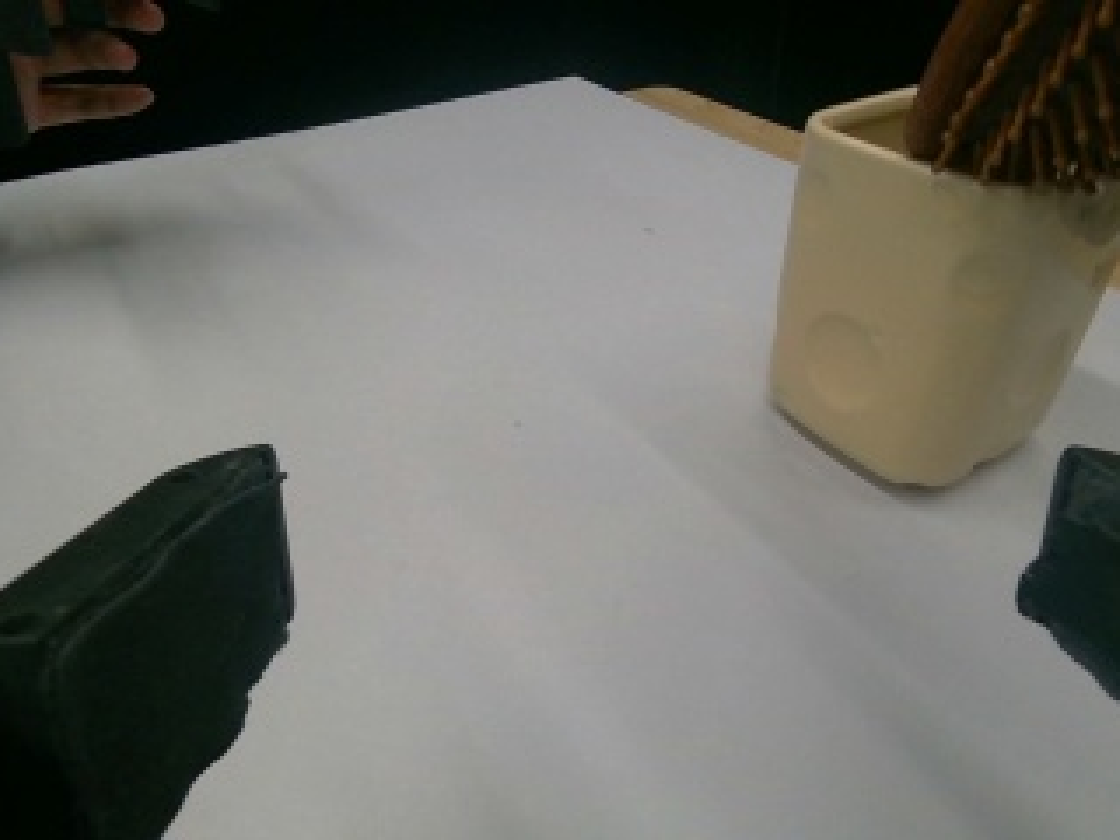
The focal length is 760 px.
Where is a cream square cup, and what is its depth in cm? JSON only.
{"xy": [946, 271], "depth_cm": 20.7}
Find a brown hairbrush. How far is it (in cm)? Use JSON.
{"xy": [1083, 92], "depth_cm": 16.8}
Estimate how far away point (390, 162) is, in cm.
51.9
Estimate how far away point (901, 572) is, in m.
0.235
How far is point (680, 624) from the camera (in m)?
0.221
